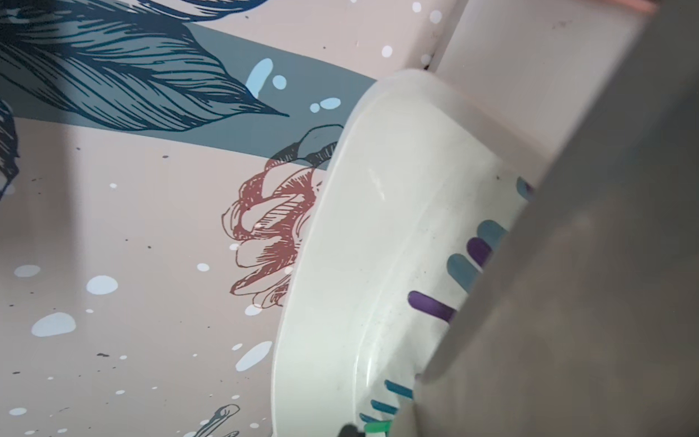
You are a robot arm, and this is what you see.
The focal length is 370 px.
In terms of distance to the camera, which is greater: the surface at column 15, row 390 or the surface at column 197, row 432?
The surface at column 197, row 432 lies farther out.
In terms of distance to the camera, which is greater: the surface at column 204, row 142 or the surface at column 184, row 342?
The surface at column 184, row 342 lies farther out.
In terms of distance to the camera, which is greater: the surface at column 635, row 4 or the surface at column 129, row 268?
The surface at column 129, row 268 lies farther out.
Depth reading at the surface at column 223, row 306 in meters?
It's about 0.425 metres away.
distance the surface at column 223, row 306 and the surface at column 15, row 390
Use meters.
I get 0.201 metres.
